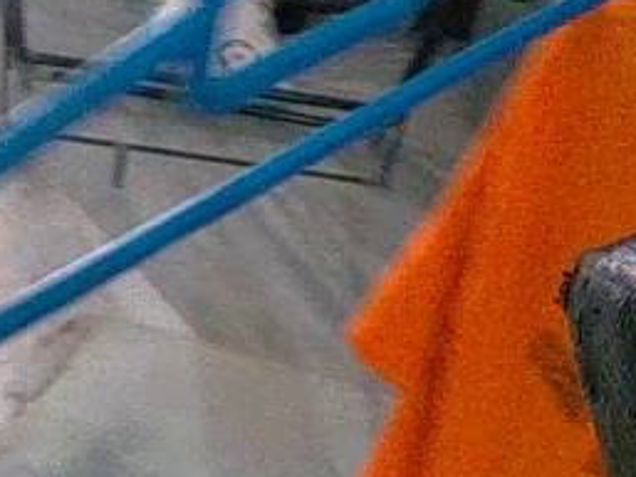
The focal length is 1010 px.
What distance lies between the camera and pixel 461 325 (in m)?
0.451

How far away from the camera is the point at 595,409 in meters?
0.106

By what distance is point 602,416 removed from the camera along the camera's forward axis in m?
0.105

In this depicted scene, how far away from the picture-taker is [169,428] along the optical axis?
104.6 cm

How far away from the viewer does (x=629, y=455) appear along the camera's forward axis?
9.8 centimetres

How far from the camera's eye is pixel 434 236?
46.5cm
